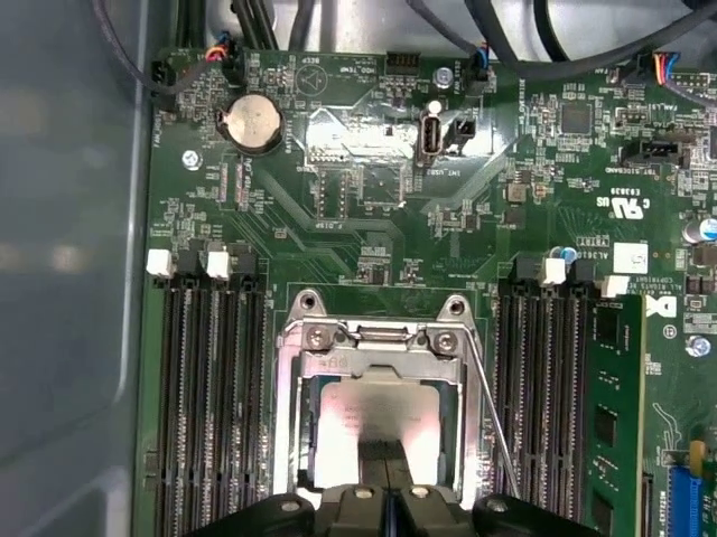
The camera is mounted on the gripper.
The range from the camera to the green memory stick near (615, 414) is 14.5 cm.
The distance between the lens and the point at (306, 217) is 16.8 cm.
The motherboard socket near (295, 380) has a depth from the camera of 16.2 cm.
